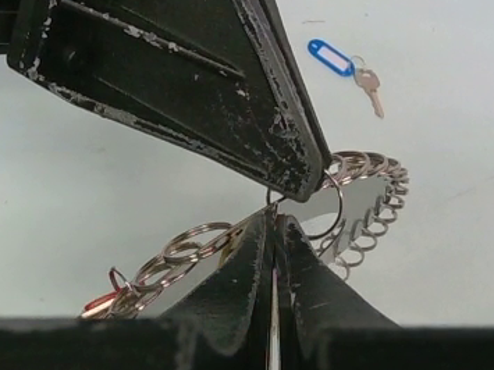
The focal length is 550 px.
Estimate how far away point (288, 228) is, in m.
0.130
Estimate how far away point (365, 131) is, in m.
0.468
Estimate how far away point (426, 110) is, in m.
0.511
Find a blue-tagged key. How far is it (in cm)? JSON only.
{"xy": [326, 54], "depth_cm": 49.9}
